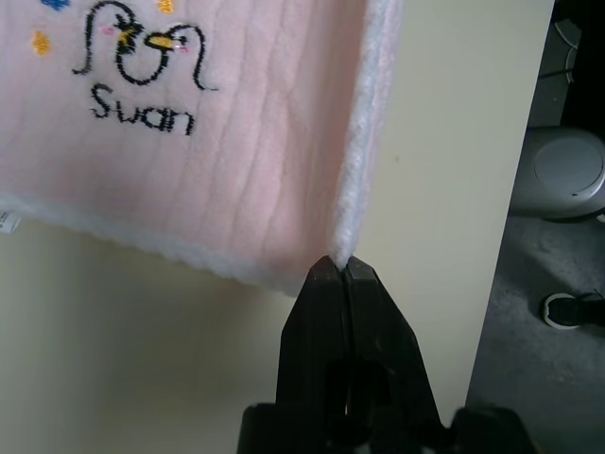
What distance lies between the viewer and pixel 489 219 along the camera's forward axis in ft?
0.679

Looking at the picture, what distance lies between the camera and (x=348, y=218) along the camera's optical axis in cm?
15.2

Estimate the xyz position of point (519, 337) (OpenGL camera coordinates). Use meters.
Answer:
(0.633, -0.303, -1.086)

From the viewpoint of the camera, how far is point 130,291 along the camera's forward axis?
0.165 meters

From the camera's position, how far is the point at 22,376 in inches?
6.17

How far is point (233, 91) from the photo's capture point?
0.183 meters

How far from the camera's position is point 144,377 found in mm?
170

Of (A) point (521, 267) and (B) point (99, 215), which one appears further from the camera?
(A) point (521, 267)

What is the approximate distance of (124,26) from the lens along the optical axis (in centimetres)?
17.0

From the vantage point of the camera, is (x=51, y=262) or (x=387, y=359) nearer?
(x=387, y=359)

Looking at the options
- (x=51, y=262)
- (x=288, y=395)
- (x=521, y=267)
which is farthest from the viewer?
(x=521, y=267)

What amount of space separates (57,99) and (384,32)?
15.6 cm

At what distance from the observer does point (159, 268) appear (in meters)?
0.167

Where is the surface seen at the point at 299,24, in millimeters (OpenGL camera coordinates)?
(-2, 105, -185)

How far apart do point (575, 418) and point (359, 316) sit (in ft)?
4.785

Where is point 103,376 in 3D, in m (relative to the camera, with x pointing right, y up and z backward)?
(-0.089, -0.064, -0.165)

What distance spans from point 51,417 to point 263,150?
153mm

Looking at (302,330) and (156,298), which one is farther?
(156,298)

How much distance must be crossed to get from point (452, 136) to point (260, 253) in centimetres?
11.7

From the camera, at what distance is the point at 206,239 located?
18.5 cm

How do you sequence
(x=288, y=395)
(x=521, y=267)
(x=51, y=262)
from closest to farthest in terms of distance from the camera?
(x=288, y=395) → (x=51, y=262) → (x=521, y=267)

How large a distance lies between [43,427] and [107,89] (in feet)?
0.507

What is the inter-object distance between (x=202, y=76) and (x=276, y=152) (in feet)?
0.168
